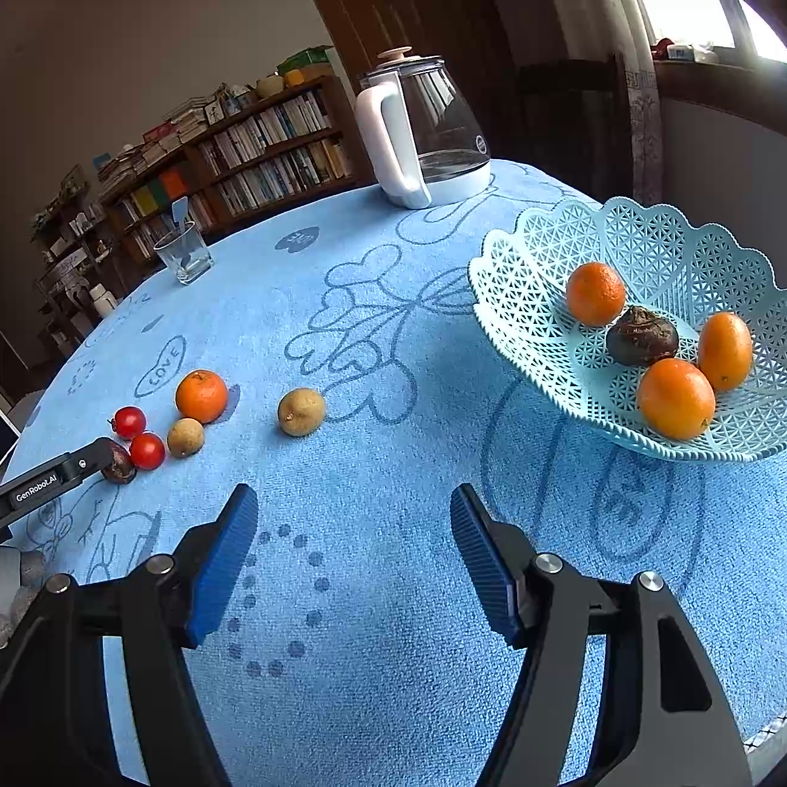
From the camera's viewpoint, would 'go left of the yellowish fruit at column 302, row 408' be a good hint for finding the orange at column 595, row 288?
no
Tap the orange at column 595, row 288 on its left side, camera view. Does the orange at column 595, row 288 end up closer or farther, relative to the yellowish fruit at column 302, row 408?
farther
